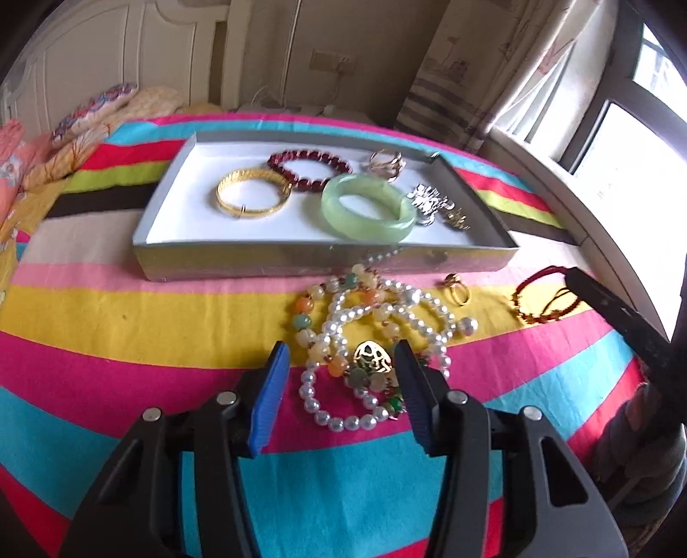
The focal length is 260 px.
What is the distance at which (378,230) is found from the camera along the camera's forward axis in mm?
184

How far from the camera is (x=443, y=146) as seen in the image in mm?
432

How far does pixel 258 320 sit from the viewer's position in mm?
141

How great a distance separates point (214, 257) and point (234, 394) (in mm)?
85

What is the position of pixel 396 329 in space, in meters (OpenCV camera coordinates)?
(0.032, 0.027, 0.150)

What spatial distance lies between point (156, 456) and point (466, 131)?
0.801m

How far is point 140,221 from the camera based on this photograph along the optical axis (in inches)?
4.74

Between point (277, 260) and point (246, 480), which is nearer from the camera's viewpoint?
point (246, 480)

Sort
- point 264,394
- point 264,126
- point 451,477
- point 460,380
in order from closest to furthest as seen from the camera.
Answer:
point 451,477 → point 264,394 → point 460,380 → point 264,126

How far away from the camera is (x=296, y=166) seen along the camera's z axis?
0.807 ft

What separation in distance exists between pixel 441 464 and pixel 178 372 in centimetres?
14.5

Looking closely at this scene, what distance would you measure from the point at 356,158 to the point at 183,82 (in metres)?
0.957

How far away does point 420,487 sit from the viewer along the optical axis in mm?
100

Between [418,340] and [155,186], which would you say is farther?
[155,186]

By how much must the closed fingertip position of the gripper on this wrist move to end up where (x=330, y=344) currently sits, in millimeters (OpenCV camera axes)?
(-6, -2, 4)

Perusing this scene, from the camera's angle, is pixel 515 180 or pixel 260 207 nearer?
pixel 260 207

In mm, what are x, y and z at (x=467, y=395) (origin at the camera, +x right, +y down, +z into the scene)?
(40, 37, 73)

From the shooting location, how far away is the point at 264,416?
7.3cm

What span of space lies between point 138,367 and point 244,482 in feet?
0.262

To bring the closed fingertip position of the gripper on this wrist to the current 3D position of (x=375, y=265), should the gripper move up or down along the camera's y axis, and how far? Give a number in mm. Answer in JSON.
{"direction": "up", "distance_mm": 46}

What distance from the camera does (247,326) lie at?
0.137 meters

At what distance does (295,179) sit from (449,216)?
0.496ft

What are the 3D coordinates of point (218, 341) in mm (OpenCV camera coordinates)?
(-66, 32, 127)

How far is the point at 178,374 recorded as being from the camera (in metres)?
0.110

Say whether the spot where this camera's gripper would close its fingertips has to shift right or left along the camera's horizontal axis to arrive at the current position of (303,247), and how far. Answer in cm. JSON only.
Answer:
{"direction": "left", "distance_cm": 2.1}

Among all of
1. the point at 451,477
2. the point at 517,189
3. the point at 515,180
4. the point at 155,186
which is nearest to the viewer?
the point at 451,477

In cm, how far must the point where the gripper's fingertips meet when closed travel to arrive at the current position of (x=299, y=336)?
2.3
